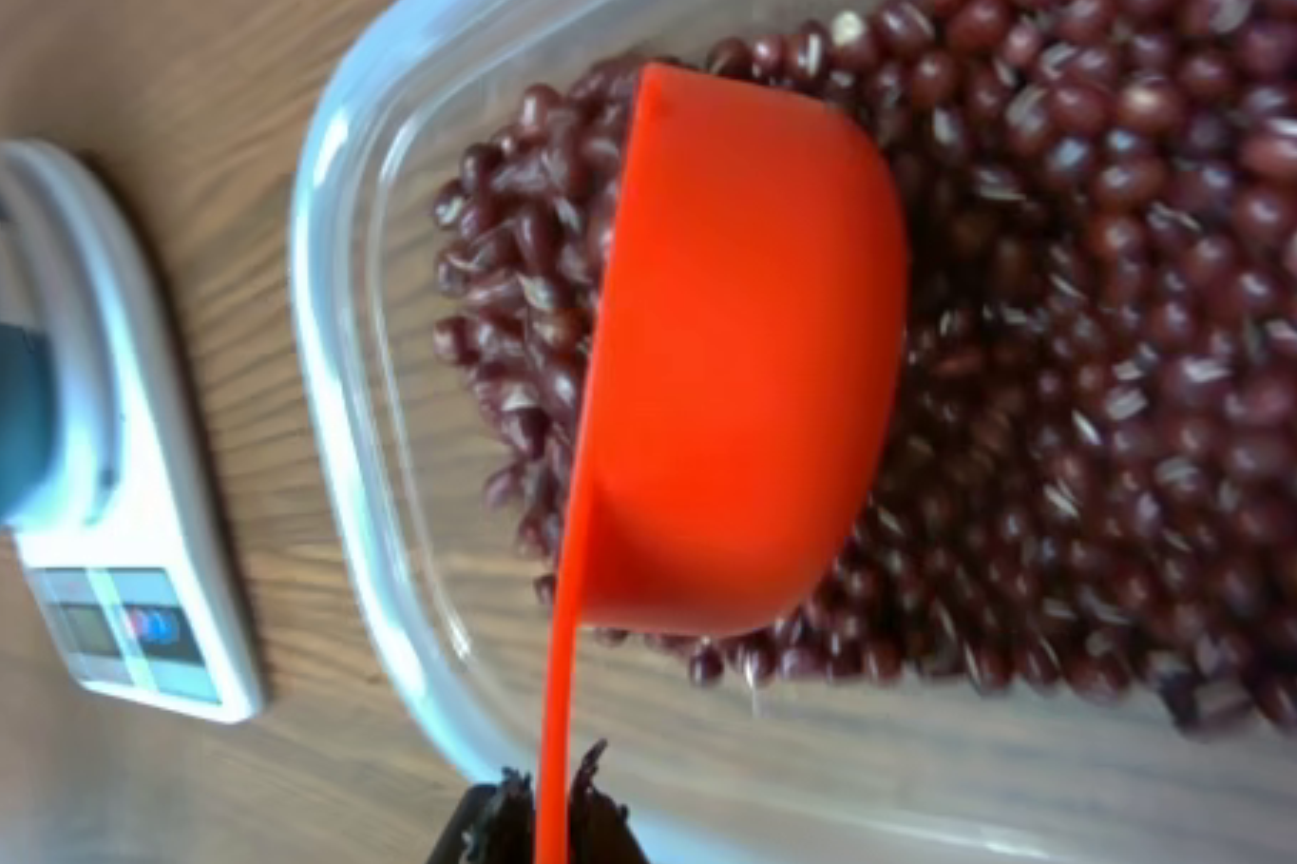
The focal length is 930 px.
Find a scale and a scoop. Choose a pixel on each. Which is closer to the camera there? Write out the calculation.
Scale: at (129, 574), depth: about 34.2 cm
Scoop: at (751, 317), depth: about 9.5 cm
Depths: 9.5 < 34.2
Closer: scoop
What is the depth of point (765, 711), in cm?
19.3
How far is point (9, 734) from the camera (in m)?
0.588
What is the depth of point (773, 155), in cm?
9.9
